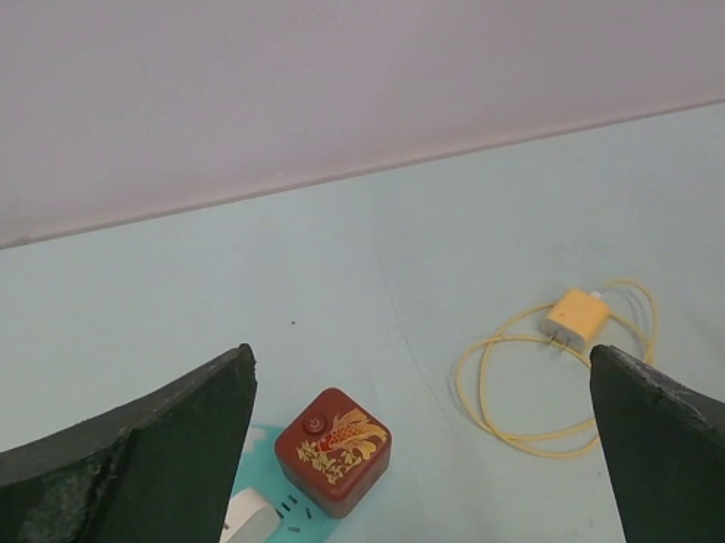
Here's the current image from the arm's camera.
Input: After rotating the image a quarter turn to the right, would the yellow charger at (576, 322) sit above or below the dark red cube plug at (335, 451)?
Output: below
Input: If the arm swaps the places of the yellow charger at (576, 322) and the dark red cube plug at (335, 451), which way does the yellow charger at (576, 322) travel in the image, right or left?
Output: left
